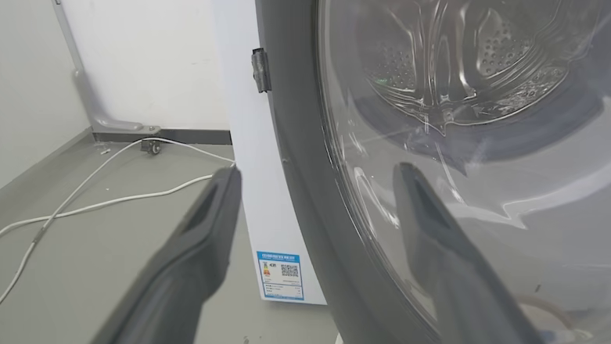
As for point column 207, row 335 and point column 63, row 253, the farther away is point column 63, row 253.
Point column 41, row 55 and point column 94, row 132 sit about 276 mm from each other.
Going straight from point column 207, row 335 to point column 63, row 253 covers 422 mm.
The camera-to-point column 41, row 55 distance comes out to 1028 mm.
